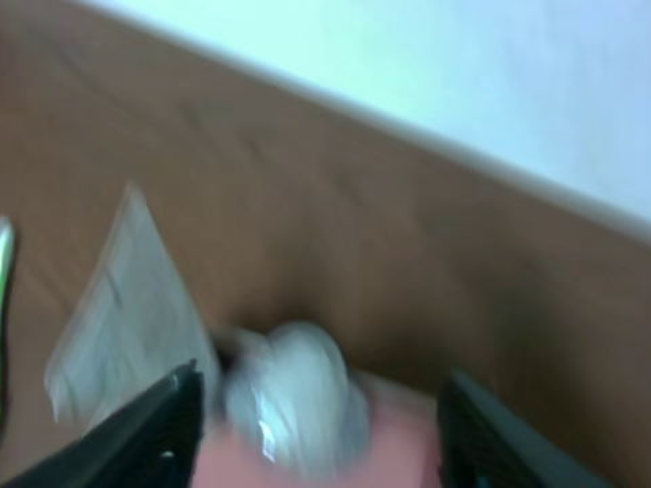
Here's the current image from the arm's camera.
range to the surface at (634, 294): 406 millimeters
farther of the surface at (265, 56) and the surface at (380, 263): the surface at (265, 56)
the surface at (155, 222) camera range: 408 millimeters
depth reading for the surface at (579, 362): 366 millimeters
